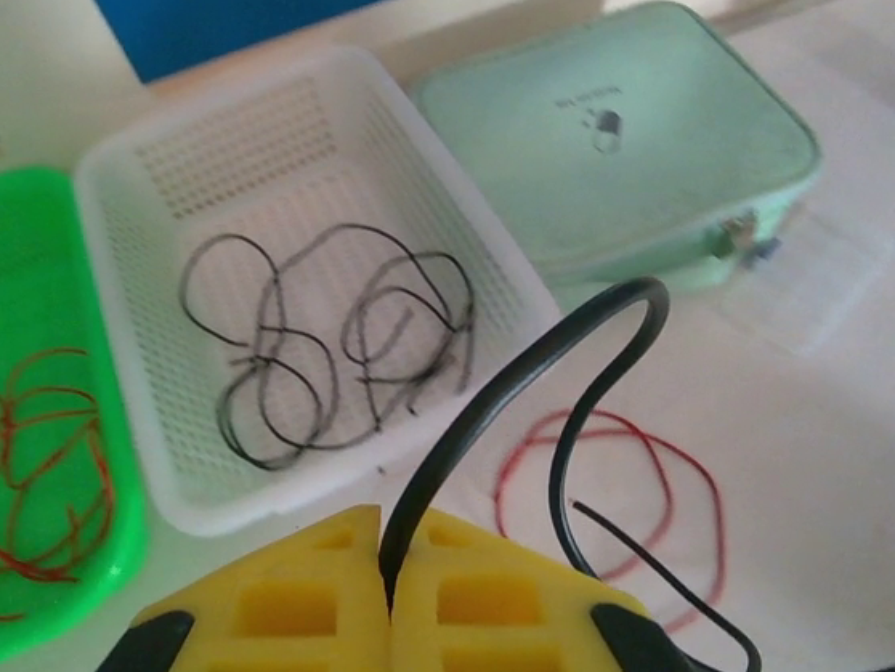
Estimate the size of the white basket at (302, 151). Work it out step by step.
True size: about 26.6 cm
Edges: (116, 365), (474, 188)
Size in pixels = sqrt((474 - 116)^2 + (365 - 188)^2) = 399 px
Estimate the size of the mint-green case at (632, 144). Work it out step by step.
True size: about 23.8 cm
Edges: (554, 36), (727, 275)
Size in pixels = sqrt((727 - 554)^2 + (275 - 36)^2) = 295 px
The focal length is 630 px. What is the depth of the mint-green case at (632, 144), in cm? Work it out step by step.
Depth = focal length * true size / size in pixels = 630 * 23.8 / 295 = 50.8 cm
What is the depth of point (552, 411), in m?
0.459
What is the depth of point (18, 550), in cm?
45.5
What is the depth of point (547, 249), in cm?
42.4
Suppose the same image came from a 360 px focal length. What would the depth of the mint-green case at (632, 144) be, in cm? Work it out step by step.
Depth = focal length * true size / size in pixels = 360 * 23.8 / 295 = 29.0 cm
